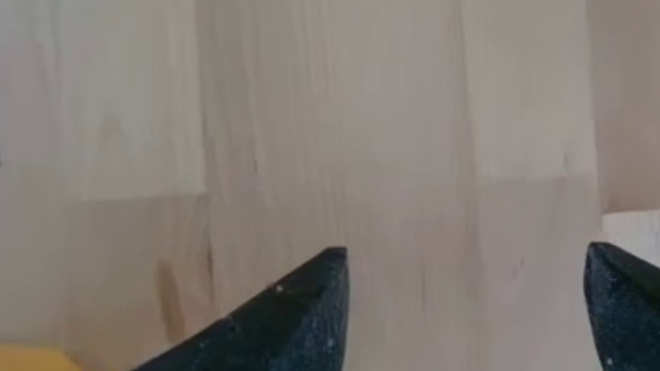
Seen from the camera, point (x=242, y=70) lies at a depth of 20.4 centimeters.
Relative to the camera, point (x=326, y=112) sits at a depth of 20.2 centimeters.
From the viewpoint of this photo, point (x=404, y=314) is 19.9 centimeters away.
